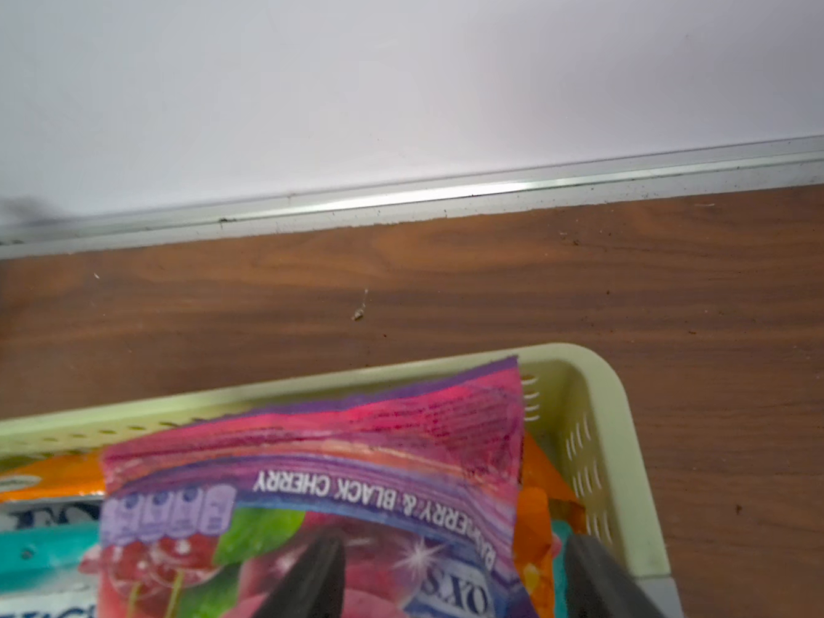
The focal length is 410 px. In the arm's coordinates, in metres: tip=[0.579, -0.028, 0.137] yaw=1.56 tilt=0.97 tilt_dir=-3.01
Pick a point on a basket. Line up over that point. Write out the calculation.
Basket: at (576, 401)
Where the gripper would land: (446, 562)
Offset right in the image ≈ 0.040 m
Offset up in the image ≈ 0.047 m
Image right, in the arm's axes = (cos(yaw), sin(yaw)) = (cos(1.56), sin(1.56)) = (0.011, 1.000)
Image up, in the arm's axes = (-sin(yaw), cos(yaw)) = (-1.000, 0.011)
Move = offset right × image right + offset up × image up = 0.040 × (0.011, 1.000) + 0.047 × (-1.000, 0.011) = (-0.047, 0.041) m
Target = tip + move = (0.579, -0.028) + (-0.047, 0.041) = (0.532, 0.013) m
Length of the move = √((-0.047)² + 0.041²) = 0.062 m
Lined up already (within 0.02 m)? 0.062 ≥ 0.02, so no
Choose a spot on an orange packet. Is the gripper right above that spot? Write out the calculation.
Orange packet: at (46, 493)
Where the gripper would land: (446, 562)
Offset right in the image ≈ -0.171 m
Offset up in the image ≈ 0.021 m
Image right, in the arm's axes = (cos(yaw), sin(yaw)) = (cos(1.56), sin(1.56)) = (0.011, 1.000)
Image up, in the arm's axes = (-sin(yaw), cos(yaw)) = (-1.000, 0.011)
Move = offset right × image right + offset up × image up = -0.171 × (0.011, 1.000) + 0.021 × (-1.000, 0.011) = (-0.023, -0.171) m
Target = tip + move = (0.579, -0.028) + (-0.023, -0.171) = (0.556, -0.199) m
Length of the move = √((-0.023)² + (-0.171)²) = 0.173 m
Lined up (within 0.02 m)? 0.173 ≥ 0.02, so no
